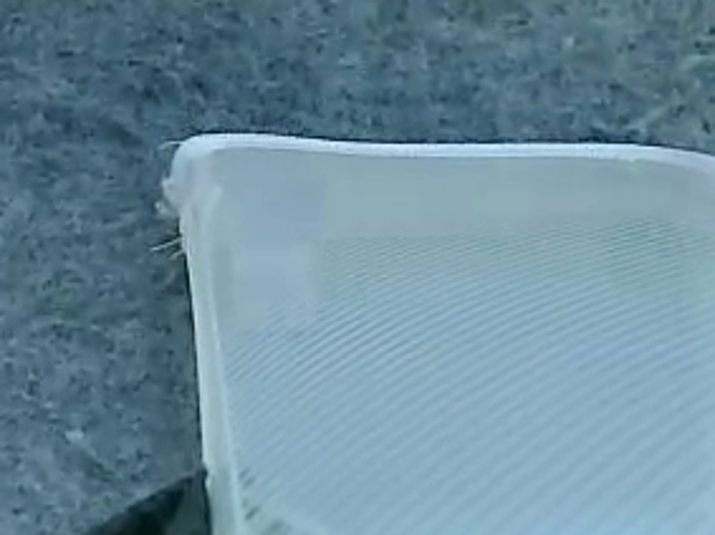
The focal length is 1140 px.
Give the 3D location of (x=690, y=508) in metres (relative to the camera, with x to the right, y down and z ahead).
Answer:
(0.073, 0.054, 0.259)

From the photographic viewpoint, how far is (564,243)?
0.880ft

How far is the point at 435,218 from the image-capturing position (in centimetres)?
26.7

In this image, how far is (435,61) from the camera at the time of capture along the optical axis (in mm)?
291

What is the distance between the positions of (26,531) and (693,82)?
7.76 inches

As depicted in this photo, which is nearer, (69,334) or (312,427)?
(312,427)

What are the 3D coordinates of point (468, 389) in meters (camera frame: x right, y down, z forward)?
(0.025, 0.027, 0.258)

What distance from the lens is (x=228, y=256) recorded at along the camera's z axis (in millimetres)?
267

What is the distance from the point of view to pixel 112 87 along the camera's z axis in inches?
11.31

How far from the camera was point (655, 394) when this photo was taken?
0.263 metres

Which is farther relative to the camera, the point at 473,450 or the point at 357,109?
the point at 357,109

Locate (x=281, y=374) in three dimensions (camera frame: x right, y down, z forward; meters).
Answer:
(-0.017, 0.024, 0.256)

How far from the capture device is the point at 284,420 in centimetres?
25.4

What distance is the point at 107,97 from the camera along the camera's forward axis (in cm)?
28.7

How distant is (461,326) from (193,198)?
73 millimetres

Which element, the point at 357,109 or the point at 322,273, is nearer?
the point at 322,273

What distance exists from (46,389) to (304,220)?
0.077 m

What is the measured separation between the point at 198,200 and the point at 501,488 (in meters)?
0.099

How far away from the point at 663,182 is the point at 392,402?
0.085 meters

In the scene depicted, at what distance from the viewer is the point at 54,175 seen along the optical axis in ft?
0.932
